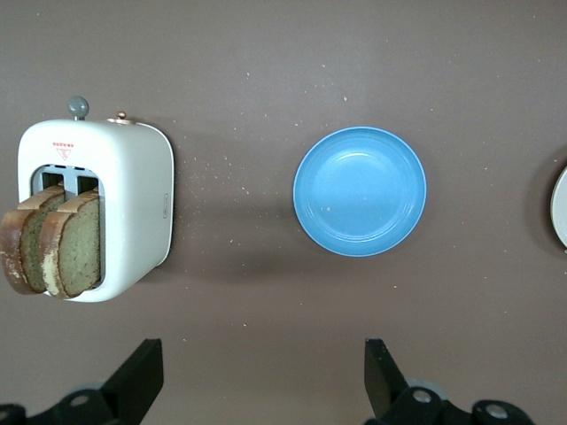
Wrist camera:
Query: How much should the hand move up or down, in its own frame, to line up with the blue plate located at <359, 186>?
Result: up by 76 millimeters
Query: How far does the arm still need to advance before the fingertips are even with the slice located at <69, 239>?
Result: about 189 millimeters
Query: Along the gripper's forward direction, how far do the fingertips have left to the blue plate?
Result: about 375 millimeters
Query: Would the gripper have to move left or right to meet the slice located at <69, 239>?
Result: left
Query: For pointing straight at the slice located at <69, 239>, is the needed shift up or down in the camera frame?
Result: up
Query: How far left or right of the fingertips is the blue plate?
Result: right by 122 millimeters
